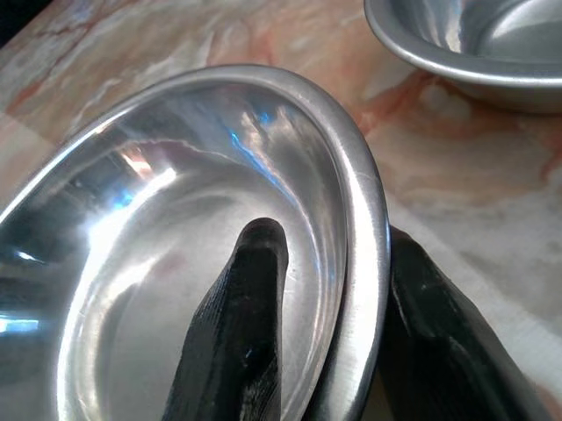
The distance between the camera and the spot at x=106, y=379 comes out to 14.1 cm.
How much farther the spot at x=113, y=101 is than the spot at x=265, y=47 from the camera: 6.9 cm.
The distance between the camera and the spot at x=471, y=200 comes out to 11.1 cm.
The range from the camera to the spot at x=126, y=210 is 18.0 cm.
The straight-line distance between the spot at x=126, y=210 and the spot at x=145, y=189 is 1.5 cm.
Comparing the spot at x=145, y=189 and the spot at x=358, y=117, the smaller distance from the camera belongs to the spot at x=358, y=117.
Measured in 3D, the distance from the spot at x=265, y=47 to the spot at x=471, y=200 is 15.7 cm.
